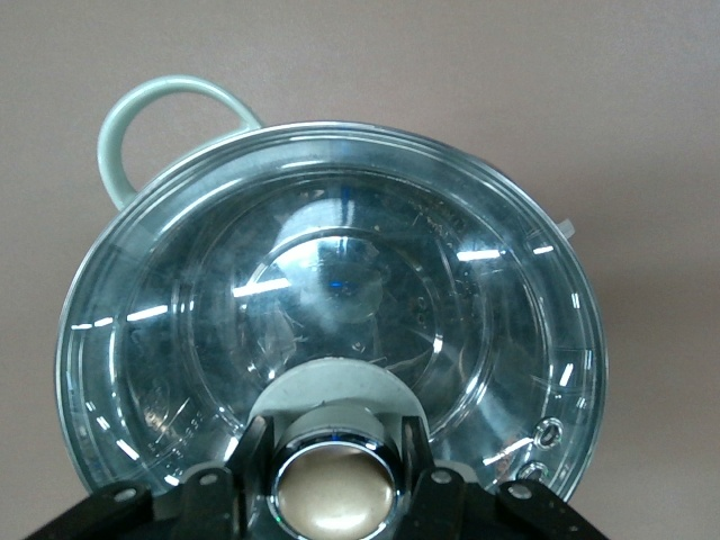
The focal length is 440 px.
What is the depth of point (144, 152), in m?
0.295
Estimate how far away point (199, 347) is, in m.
0.208
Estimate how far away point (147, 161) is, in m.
0.296
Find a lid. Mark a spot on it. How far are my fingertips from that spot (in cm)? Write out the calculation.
Where the fingertips would meet: pixel (336, 439), depth ≈ 16.4 cm
Lid: pixel (296, 244), depth ≈ 20.0 cm
Ahead = object depth − fingertip depth = 20.0 − 16.4 = 3.6 cm
Right of the fingertips ≈ -2.0 cm
Down from the fingertips ≈ -7.6 cm
Total distance = √(ahead² + right² + down²) = √(3.6² + (-2.0)² + (-7.6)²) = 8.6 cm
